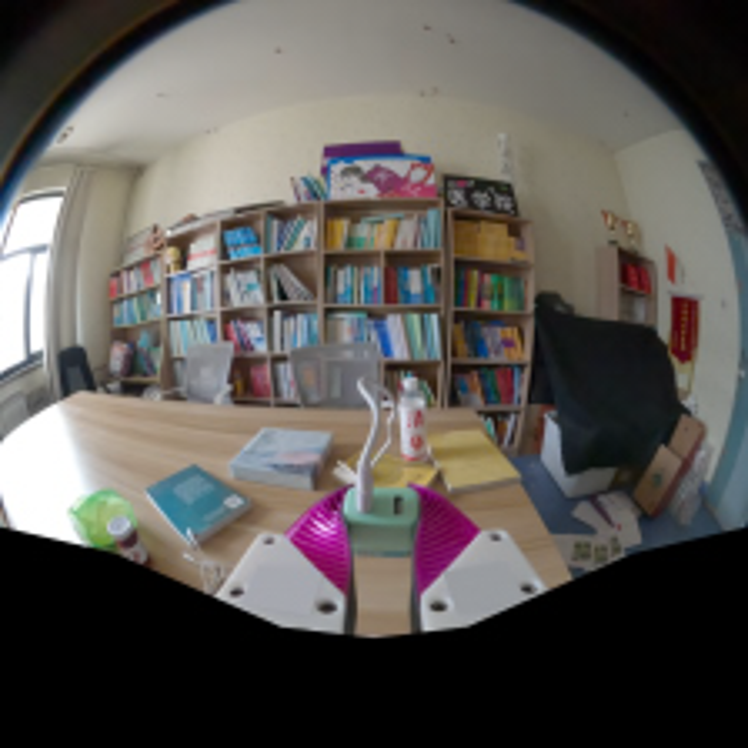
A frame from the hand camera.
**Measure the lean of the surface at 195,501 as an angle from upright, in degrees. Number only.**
90

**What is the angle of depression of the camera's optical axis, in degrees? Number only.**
16

